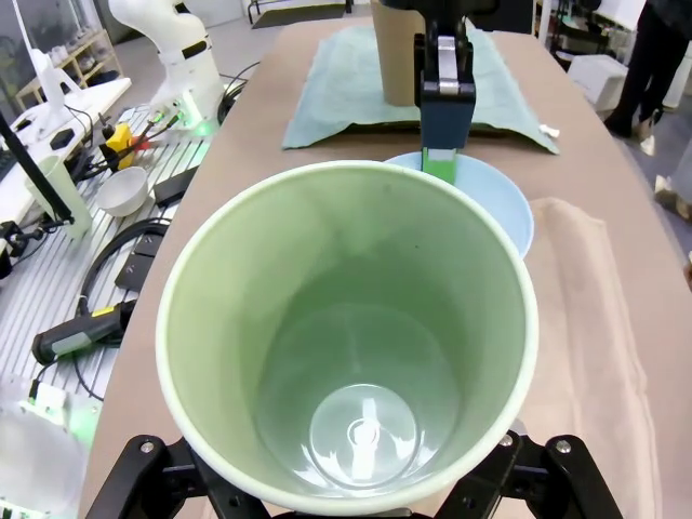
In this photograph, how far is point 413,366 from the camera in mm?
170

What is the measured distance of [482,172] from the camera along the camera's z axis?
0.801ft

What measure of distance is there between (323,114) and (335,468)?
0.44 meters

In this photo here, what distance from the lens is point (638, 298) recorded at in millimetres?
311

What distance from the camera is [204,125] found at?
791mm

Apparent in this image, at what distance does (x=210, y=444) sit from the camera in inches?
2.95

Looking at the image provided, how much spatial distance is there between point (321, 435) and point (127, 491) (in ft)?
0.36

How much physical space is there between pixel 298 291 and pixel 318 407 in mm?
66

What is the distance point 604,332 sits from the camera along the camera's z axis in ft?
0.93

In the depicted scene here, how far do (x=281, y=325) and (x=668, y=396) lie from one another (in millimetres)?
335

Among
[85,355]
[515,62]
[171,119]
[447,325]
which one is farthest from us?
[171,119]

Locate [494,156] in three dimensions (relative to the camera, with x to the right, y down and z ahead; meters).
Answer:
(0.176, -0.137, 0.445)

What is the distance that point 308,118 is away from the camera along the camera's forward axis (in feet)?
1.64

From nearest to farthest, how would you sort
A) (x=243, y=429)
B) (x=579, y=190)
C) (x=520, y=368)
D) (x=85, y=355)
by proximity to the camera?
1. (x=520, y=368)
2. (x=243, y=429)
3. (x=579, y=190)
4. (x=85, y=355)

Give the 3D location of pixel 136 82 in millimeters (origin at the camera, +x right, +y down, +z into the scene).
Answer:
(-1846, -1601, 2773)

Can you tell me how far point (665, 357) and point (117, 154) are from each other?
0.97 metres

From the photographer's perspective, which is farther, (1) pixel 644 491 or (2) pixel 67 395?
(2) pixel 67 395

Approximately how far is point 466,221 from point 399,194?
23 millimetres

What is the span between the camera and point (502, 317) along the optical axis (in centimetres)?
10.4

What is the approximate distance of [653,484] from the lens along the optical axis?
210 mm

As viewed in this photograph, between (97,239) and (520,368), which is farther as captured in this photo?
(97,239)

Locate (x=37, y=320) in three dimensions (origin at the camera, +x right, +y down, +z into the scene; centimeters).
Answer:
(-55.9, 9.3, 53.7)

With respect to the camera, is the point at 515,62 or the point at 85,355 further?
the point at 515,62
